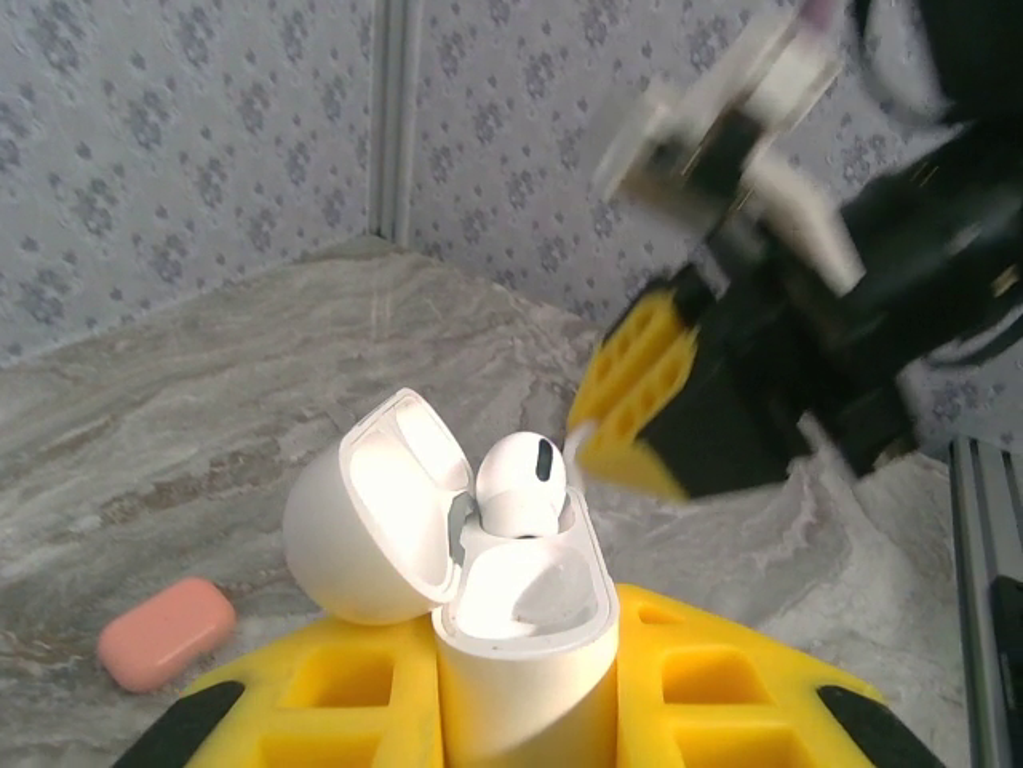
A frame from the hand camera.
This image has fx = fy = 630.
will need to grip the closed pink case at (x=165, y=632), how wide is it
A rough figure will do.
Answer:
about 4 cm
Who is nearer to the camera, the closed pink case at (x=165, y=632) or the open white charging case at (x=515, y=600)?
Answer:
the open white charging case
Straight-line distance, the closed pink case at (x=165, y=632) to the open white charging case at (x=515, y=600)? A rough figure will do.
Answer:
about 32 cm
